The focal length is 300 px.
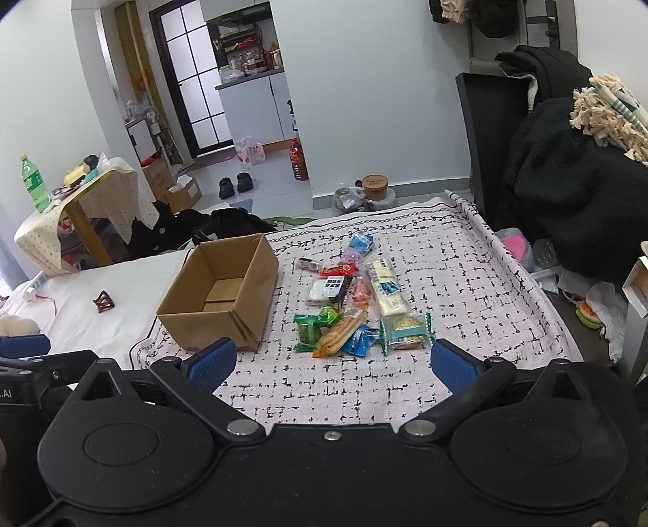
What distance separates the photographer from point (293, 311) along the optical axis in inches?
20.09

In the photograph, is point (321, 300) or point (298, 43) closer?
point (321, 300)

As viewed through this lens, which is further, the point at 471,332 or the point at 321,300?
the point at 321,300

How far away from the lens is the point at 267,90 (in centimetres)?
224.1

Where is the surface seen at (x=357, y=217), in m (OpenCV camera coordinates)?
(0.055, -0.112, 0.686)

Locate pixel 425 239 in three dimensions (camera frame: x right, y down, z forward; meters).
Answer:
(0.180, -0.053, 0.571)

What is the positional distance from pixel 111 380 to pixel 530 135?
0.58 meters

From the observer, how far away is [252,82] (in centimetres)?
218.0

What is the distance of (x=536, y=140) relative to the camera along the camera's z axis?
1.258 feet

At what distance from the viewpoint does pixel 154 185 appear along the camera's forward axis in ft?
5.91

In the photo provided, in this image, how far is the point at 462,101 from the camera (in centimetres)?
47.2

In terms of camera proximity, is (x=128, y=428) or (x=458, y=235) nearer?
(x=128, y=428)

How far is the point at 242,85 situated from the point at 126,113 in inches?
50.79

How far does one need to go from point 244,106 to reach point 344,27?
1548 mm

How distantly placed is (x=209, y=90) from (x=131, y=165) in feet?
5.21

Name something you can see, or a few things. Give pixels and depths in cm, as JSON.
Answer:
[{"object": "green packet", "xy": [312, 324], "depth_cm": 43.4}, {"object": "blue packet", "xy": [358, 340], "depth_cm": 41.1}, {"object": "long pale pack", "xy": [386, 285], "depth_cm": 47.2}, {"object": "green-edged cracker pack", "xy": [405, 330], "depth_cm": 40.7}, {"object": "orange wafer pack", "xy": [338, 330], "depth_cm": 41.5}, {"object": "white-and-black pack", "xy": [328, 290], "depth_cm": 49.5}]

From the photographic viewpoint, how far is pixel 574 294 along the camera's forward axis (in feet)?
1.31

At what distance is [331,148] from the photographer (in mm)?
1491
